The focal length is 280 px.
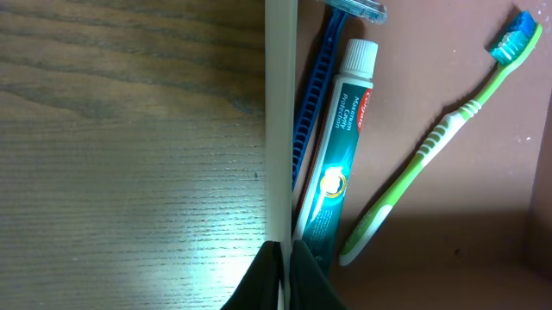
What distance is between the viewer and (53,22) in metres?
0.138

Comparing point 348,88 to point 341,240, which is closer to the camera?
point 348,88

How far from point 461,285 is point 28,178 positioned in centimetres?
26.7

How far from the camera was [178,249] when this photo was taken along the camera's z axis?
17.2 cm

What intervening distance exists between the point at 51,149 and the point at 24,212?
4.0 centimetres

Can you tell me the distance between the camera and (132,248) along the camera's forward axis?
0.168m

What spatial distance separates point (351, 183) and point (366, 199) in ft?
0.049

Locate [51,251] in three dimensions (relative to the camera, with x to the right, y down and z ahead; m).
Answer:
(-0.132, 0.056, 0.161)

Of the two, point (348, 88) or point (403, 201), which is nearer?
point (348, 88)

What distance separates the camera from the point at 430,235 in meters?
0.187

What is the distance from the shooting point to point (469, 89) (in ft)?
0.555

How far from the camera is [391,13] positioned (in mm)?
156

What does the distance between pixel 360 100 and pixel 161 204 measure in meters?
0.127

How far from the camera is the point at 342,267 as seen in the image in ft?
0.595

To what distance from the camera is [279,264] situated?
0.084 m

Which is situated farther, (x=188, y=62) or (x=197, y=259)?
(x=197, y=259)

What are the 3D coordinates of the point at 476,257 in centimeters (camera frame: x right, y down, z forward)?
(13.8, 7.1, 19.4)

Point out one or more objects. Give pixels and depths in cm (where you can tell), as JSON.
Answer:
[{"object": "blue razor", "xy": [321, 73], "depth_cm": 14.9}, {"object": "green toothbrush", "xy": [431, 147], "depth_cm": 17.0}, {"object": "container", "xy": [280, 120]}, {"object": "teal toothpaste tube", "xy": [339, 155], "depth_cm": 14.8}]
